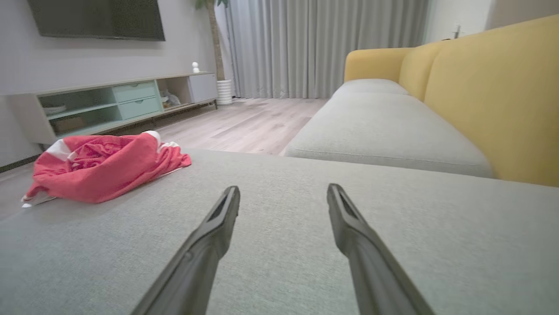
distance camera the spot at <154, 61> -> around 2.51 m
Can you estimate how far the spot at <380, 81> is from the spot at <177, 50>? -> around 2.54 m
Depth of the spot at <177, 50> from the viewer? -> around 2.78 m
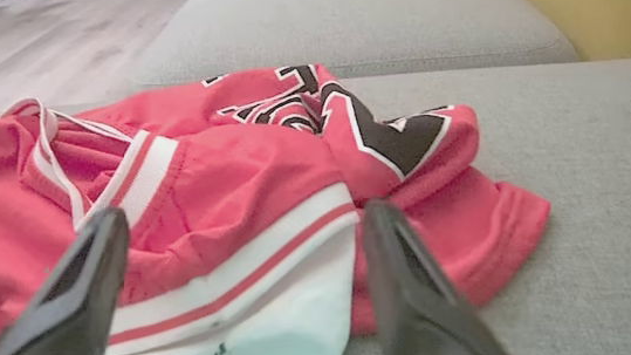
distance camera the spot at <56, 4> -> around 3.21 m
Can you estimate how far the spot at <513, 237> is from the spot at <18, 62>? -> around 2.33 m
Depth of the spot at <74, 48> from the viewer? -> around 2.27 m
